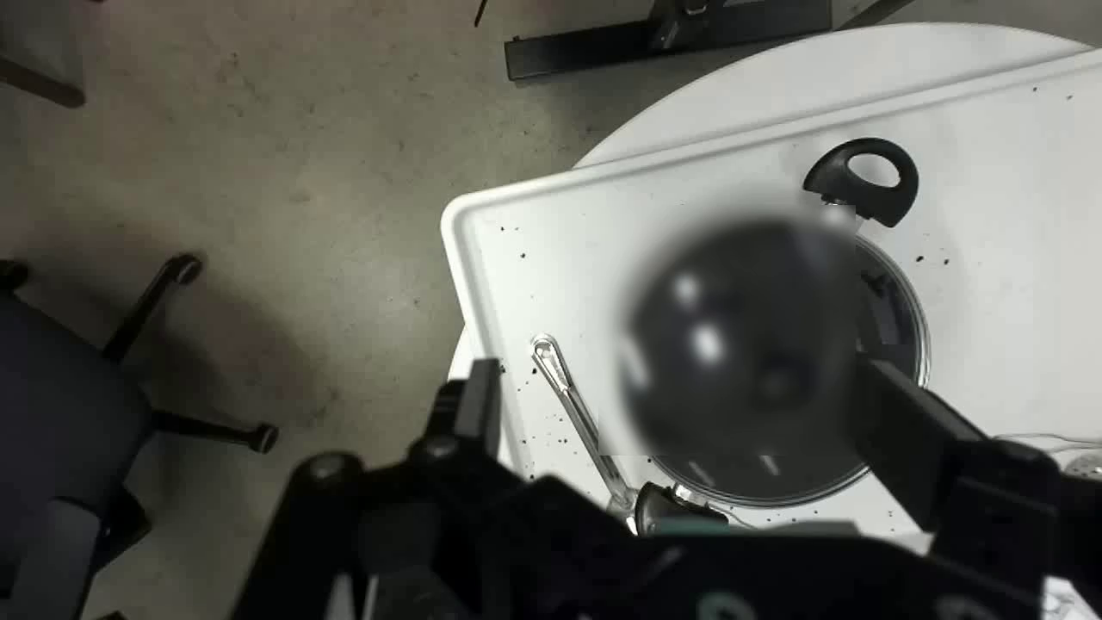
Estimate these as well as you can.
Give me the longest visible dimension of the pot handle @ (900,194). In the real world, the longest dimension of the pot handle @ (900,194) is about 7.8 cm.
Which object lies further away from the lens, the tray @ (567,268) or the pot handle @ (900,194)? Depth comparison of the tray @ (567,268) and the pot handle @ (900,194): the farther is the tray.
Estimate the distance from the camera to the lid @ (758,479). The lid @ (758,479) appears at a camera distance of 56.9 cm.
